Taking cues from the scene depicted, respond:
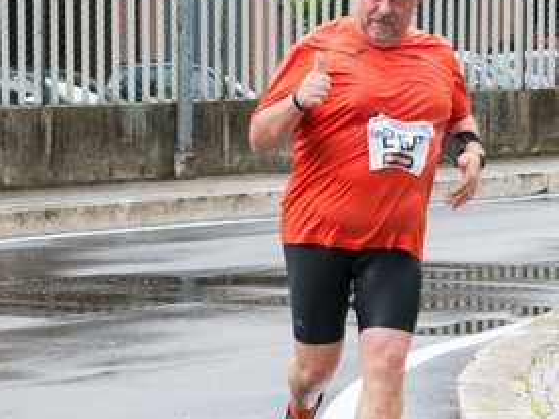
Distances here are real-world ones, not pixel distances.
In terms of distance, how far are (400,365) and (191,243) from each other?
35.8 feet

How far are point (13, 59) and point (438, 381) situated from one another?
12.1m

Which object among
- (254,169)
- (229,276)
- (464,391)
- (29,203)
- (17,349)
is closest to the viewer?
(464,391)

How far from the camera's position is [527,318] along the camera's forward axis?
45.1ft

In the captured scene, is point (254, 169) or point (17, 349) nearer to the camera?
point (17, 349)

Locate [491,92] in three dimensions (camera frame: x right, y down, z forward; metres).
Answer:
(2.22, -1.23, 27.64)

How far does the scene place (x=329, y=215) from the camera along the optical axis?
311 inches

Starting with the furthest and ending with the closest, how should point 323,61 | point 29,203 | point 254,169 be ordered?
point 254,169
point 29,203
point 323,61

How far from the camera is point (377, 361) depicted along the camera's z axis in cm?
783

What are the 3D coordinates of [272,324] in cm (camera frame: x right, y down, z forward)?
(-4, 59, 1342)

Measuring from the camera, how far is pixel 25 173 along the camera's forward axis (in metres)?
22.7

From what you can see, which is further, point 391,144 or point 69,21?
point 69,21

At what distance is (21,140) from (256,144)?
14.8 meters

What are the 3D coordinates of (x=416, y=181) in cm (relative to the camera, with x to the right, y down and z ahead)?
(41, -8, 787)

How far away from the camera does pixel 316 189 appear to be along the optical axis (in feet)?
26.0

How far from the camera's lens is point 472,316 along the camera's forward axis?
1380cm

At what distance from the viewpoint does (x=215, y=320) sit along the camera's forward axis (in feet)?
44.5

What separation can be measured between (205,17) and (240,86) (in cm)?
89

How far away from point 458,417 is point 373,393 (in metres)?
2.22

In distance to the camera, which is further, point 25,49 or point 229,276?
point 25,49

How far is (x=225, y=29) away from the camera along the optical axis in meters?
25.1

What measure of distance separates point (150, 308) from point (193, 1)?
10362 millimetres

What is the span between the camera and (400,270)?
7.92 metres
